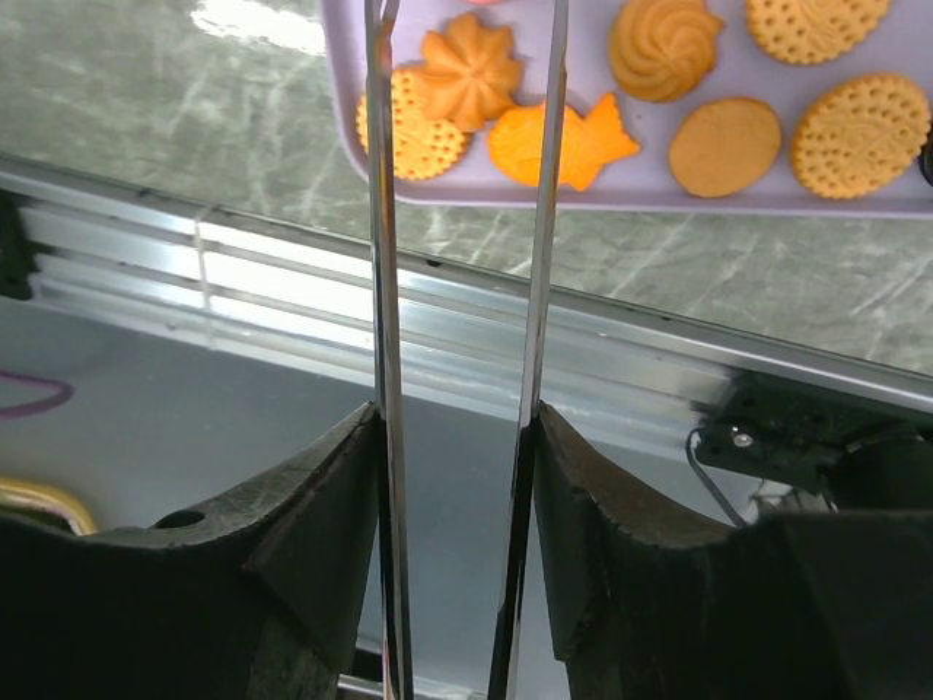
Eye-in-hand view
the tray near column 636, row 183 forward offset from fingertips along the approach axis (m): 0.14
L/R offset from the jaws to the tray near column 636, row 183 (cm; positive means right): +8
